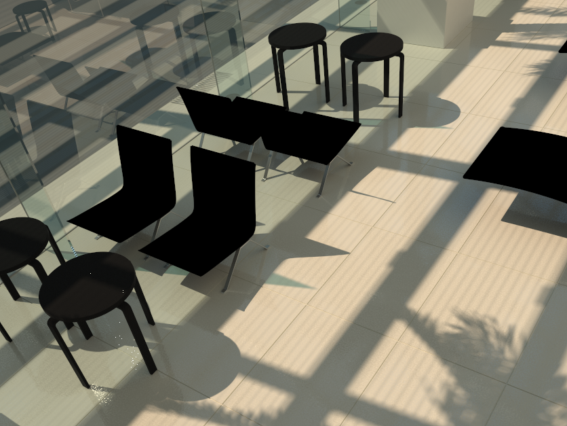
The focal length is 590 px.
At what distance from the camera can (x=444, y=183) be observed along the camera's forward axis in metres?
5.91

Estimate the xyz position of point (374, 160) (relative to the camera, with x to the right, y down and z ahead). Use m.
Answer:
(0.95, -0.54, 6.39)

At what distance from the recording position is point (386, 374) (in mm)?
4133

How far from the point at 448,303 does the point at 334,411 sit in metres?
1.34

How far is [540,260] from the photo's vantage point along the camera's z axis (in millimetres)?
4897

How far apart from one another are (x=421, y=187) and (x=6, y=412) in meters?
4.18

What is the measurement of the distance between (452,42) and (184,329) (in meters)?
5.84

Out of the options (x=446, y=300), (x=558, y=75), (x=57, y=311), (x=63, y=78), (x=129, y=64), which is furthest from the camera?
(x=558, y=75)

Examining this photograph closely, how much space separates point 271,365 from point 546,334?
6.70 ft

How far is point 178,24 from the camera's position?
658 centimetres

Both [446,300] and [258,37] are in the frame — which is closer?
[446,300]

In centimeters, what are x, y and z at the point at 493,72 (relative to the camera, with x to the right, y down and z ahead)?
(259, -170, 766)

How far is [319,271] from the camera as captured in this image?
510cm

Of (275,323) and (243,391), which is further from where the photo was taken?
(275,323)

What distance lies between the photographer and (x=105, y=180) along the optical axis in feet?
20.4

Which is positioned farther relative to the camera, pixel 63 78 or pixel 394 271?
pixel 63 78

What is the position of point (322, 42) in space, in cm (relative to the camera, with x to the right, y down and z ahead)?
(44, -191, 712)

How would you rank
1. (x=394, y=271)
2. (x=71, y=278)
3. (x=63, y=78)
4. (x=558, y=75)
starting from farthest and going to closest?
1. (x=558, y=75)
2. (x=63, y=78)
3. (x=394, y=271)
4. (x=71, y=278)

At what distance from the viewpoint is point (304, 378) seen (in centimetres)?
418

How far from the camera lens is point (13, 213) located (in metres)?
5.41

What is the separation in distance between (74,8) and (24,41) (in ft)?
1.93

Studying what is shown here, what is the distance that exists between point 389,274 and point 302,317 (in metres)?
0.86

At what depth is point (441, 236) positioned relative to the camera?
17.3ft
